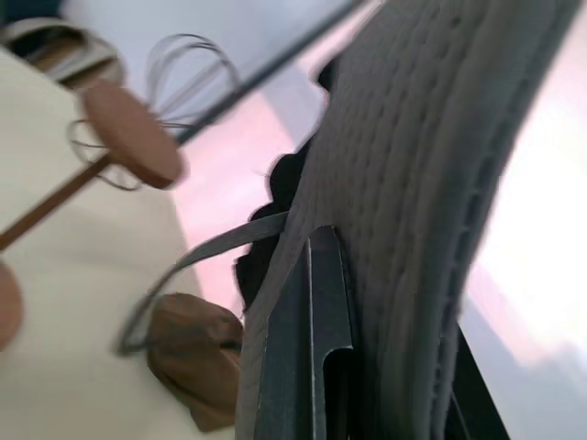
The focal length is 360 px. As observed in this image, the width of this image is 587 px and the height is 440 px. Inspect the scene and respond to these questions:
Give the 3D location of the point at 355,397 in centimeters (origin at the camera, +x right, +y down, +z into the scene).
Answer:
(1.2, 3.1, 6.3)

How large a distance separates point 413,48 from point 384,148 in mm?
20

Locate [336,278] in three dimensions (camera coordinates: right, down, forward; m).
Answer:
(0.009, 0.011, 0.070)

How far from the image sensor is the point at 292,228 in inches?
5.12

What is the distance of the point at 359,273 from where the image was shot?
7.1 centimetres

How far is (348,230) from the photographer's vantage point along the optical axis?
7.9cm

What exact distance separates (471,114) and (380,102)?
0.022 m

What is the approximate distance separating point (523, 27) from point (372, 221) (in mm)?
38

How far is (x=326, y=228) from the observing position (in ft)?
0.282

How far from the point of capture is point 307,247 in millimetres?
81

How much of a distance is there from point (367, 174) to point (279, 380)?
0.043 meters

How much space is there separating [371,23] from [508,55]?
0.057 meters

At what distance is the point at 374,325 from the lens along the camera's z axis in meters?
0.064

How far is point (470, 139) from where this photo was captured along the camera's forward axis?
0.058m

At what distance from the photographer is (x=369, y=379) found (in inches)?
2.46

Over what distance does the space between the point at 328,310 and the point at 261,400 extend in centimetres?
1.9

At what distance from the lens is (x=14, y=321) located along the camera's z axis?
31.7 cm

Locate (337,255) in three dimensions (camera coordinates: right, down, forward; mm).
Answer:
(10, 7, 75)
